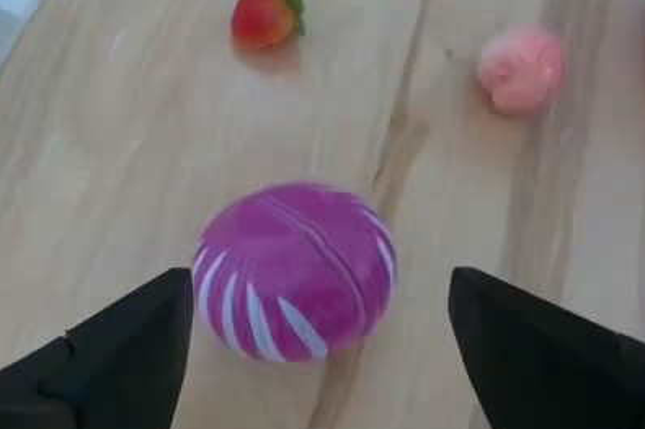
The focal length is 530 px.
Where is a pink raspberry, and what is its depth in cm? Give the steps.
Location: (518, 67)
Opposite edges: (514, 27), (526, 115)
Span in the image = sqrt((526 - 514)^2 + (115 - 27)^2) = 89 px
True span: about 3.0 cm
Distance = focal length * true span / span in the image = 530 * 3.0 / 89 = 17.9 cm
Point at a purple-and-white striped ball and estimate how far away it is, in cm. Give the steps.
Location: (294, 271)
Opposite edges: (293, 183), (293, 361)
Span in the image = 361 - 183 = 178 px
True span: about 4.6 cm
Distance = focal length * true span / span in the image = 530 * 4.6 / 178 = 13.7 cm
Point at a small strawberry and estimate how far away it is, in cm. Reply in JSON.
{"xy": [265, 12], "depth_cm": 18.6}
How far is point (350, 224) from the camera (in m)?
0.13
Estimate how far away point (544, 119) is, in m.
0.19
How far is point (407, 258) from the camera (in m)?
0.18
